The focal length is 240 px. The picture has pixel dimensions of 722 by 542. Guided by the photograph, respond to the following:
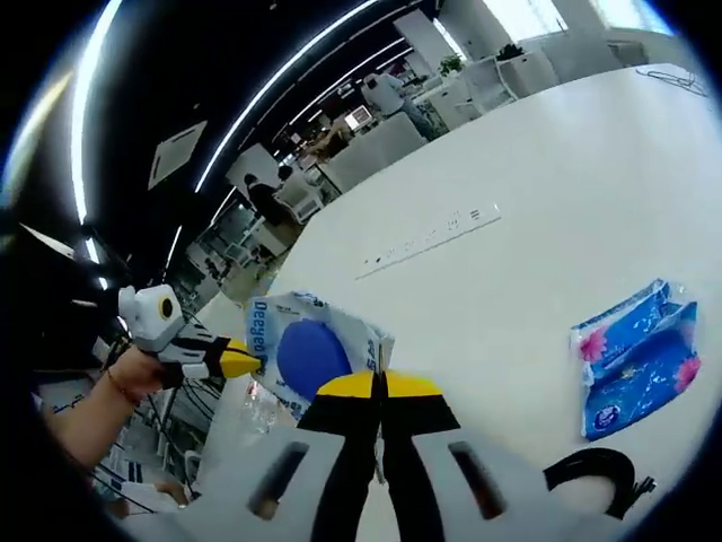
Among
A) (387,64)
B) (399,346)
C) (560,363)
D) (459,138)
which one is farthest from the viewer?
(387,64)

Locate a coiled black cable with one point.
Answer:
[598, 470]

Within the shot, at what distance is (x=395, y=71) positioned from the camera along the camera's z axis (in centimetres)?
414.1

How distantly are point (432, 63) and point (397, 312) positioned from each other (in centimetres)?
557.4

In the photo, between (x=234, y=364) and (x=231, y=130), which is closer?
(x=234, y=364)

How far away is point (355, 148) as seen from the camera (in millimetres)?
1021

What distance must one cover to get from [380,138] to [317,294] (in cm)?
78.2

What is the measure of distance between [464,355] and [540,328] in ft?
0.284

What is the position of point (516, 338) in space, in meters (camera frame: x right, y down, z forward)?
(0.142, 0.075, 0.200)

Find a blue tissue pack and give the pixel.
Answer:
(634, 359)

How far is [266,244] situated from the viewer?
4262mm

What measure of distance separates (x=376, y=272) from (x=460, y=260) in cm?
17.0

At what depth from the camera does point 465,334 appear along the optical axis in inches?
9.59

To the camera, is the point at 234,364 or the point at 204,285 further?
the point at 204,285

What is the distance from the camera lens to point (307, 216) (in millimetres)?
3117

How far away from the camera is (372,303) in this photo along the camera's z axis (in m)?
0.388

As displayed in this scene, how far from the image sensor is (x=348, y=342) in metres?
0.150

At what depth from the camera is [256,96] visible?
3121mm

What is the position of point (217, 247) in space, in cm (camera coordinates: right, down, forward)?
(-375.2, -37.7, 481.1)
